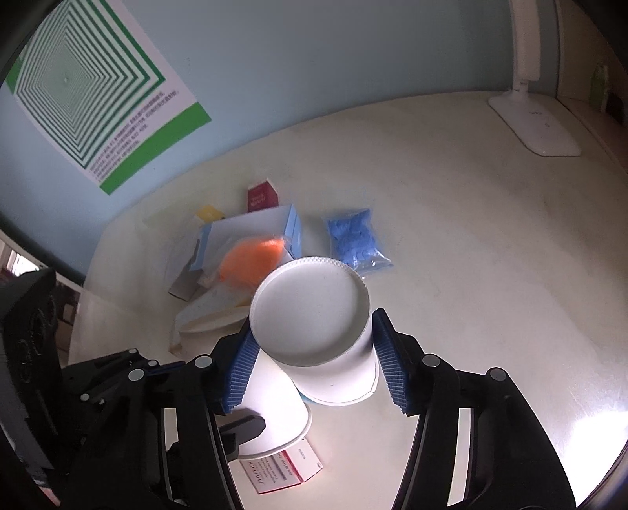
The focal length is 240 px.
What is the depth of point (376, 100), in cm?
34.1
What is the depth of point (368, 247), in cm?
20.0
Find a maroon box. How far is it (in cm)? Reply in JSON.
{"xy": [261, 196], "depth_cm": 26.8}
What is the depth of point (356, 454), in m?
0.136
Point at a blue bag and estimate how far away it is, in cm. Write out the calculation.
Pixel: (355, 235)
Edges: (343, 214), (366, 272)
Span in the image = √((366 − 343)² + (272 − 214)²) = 62 px
Real span ≈ 5.8 cm
Depth = focal length × real span / span in the image = 240 × 5.8 / 62 = 22.5 cm
